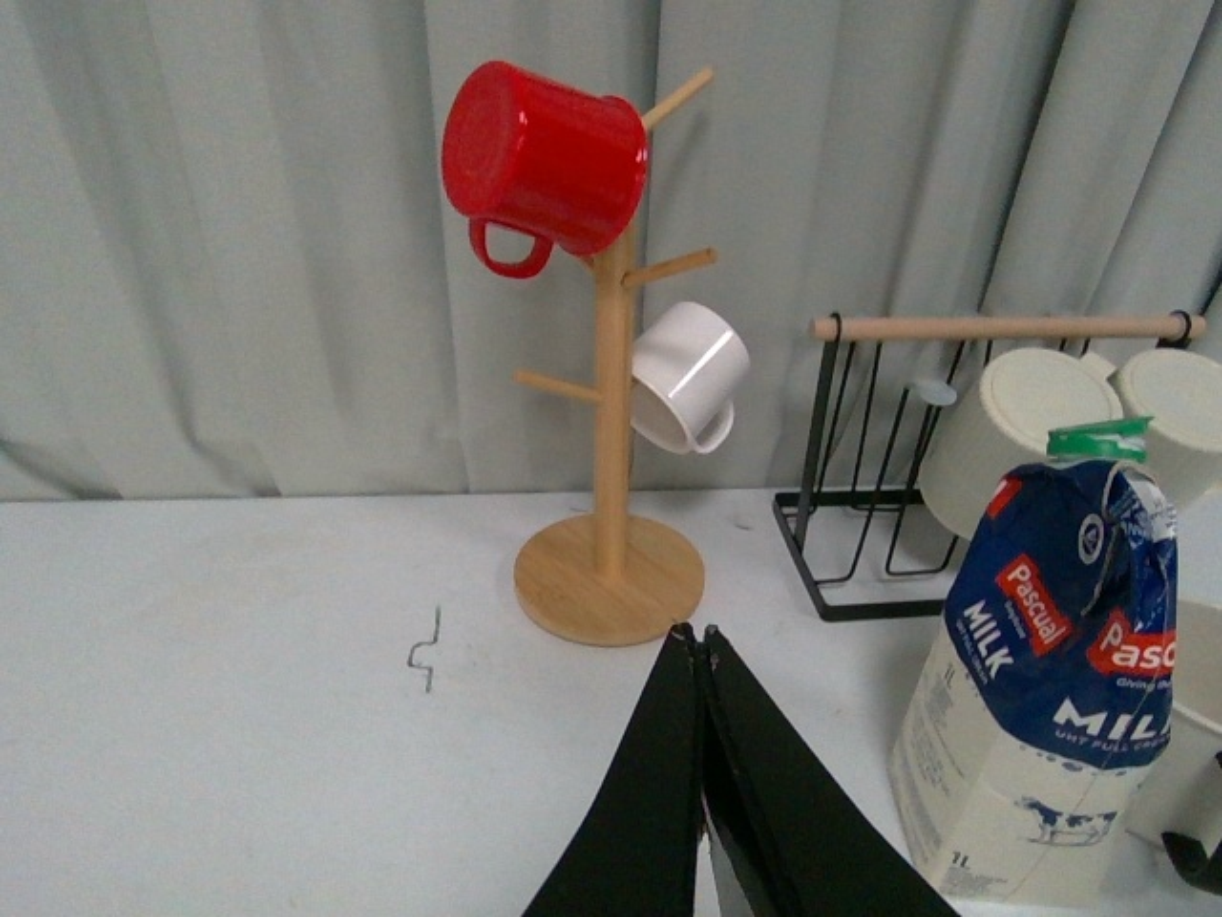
The red mug: how wide? -> 9.1 centimeters
For the cup at (690,362) and the red mug, whose distance to the camera is larger? -> the cup
